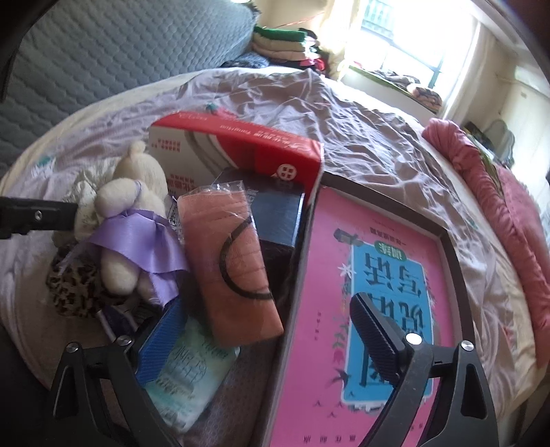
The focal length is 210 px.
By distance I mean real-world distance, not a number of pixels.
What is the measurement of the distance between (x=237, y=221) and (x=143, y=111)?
433 millimetres

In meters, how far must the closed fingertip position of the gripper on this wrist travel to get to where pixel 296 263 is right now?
0.033

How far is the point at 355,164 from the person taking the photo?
0.355 meters

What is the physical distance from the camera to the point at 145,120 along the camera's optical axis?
0.324 metres

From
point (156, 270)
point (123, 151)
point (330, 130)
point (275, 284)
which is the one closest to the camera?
point (156, 270)

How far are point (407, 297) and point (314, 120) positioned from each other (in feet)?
1.403

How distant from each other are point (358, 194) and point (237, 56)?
1486 mm

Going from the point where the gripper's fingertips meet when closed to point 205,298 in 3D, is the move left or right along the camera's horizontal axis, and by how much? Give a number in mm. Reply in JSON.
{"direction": "left", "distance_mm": 39}

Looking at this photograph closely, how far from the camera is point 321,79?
603 millimetres

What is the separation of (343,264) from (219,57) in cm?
133.8

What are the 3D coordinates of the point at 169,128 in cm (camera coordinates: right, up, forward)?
(-9.8, 10.3, 17.0)

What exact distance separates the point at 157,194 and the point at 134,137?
0.278 m

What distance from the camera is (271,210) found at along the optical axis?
0.149m

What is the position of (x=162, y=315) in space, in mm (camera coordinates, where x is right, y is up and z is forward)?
(-49, -36, 82)

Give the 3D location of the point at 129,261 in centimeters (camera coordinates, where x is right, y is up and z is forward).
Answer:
(-6.0, -1.1, 7.4)

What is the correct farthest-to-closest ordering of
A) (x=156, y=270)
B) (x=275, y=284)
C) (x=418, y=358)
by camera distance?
(x=275, y=284), (x=156, y=270), (x=418, y=358)

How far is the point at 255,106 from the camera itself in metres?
0.452

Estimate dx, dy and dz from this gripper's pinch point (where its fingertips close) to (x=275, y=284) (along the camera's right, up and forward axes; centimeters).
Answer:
(0.3, -0.1, 3.1)

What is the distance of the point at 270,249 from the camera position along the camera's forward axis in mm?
133

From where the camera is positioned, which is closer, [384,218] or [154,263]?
[154,263]

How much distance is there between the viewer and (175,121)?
0.583 ft

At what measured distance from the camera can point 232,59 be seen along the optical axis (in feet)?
3.400

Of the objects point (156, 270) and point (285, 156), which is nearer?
point (156, 270)

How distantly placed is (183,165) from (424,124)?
3.250m

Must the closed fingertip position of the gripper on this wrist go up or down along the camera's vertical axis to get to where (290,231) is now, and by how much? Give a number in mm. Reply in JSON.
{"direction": "up", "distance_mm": 39}

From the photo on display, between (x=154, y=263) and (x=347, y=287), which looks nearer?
(x=154, y=263)

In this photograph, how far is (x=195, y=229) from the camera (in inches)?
4.35
